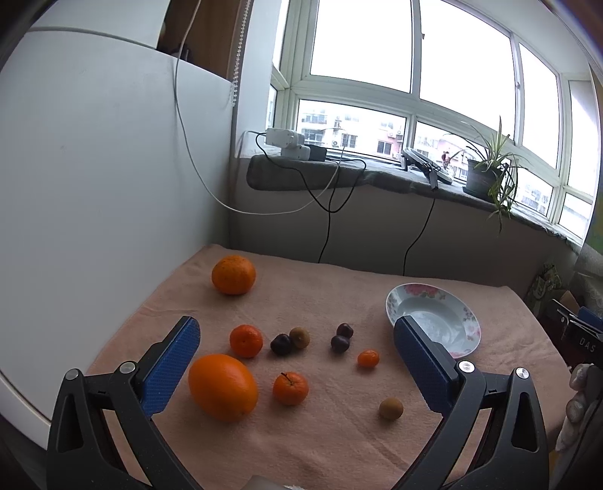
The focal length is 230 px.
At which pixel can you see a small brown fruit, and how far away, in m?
(391,408), 0.186 m

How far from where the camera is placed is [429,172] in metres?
0.572

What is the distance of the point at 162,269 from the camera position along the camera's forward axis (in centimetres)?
34.9

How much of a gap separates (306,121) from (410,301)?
3.875 feet

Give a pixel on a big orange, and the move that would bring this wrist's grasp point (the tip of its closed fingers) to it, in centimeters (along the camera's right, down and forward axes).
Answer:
(223,386), offset (-6.3, 8.3, 3.7)

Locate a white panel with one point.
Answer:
[94, 170]

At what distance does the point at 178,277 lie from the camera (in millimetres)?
378

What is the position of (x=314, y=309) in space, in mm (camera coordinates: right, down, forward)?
(28, 93, 357)

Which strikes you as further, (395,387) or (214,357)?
(395,387)

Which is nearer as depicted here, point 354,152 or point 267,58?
point 267,58

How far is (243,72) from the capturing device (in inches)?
18.25

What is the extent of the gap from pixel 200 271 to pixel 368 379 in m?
0.339

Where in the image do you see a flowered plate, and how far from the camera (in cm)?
(467, 320), 30.5 cm

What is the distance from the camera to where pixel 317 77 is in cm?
101.0

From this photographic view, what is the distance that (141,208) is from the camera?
272 mm

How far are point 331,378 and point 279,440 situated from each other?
0.100 metres

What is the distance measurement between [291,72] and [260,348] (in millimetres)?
1325

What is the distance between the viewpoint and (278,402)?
20.9 cm

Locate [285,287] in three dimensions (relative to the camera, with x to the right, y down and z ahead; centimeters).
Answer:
(-2.0, 6.3, 40.2)

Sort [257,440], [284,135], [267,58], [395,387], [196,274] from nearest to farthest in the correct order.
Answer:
1. [257,440]
2. [395,387]
3. [196,274]
4. [284,135]
5. [267,58]

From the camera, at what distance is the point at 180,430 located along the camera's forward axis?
0.508 ft

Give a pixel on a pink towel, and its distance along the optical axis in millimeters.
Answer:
(339, 445), 164 millimeters

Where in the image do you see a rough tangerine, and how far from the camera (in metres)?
(234,274), 0.347 metres
